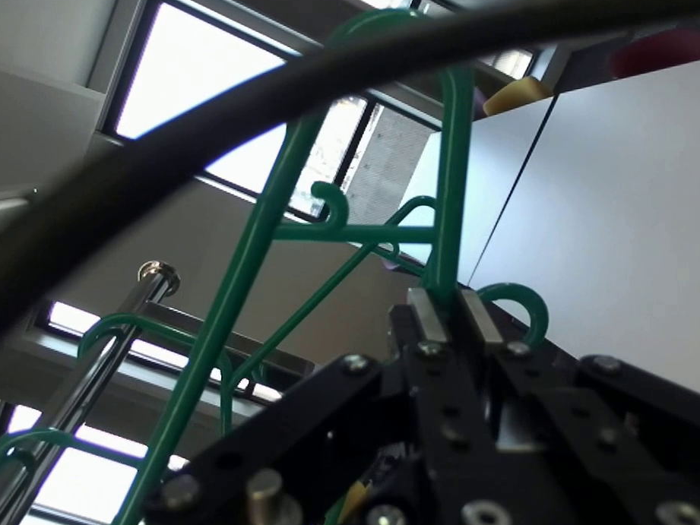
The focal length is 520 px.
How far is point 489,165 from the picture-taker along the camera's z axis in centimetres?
225.5

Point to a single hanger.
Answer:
[454,170]

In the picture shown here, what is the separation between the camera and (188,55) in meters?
3.573

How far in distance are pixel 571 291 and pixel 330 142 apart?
110.26 inches

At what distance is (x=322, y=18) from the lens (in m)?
3.377

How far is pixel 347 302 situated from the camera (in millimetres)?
3805

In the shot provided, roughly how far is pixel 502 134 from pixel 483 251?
0.590 meters

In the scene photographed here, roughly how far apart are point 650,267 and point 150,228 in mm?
3170

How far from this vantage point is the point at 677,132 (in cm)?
121.3

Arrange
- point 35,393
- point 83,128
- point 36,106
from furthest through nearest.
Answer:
point 35,393 > point 83,128 > point 36,106

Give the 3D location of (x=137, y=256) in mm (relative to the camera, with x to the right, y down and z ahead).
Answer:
(-1473, -43, 3577)

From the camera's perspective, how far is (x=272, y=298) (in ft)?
12.192

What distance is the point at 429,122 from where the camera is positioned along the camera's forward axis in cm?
391.4

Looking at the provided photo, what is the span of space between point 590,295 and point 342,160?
2841 millimetres

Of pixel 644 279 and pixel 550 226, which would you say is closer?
pixel 644 279

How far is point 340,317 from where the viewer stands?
12.531 feet

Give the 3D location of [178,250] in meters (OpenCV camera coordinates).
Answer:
(-1.196, -0.085, 3.601)

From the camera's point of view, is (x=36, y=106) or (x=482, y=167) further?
(x=482, y=167)
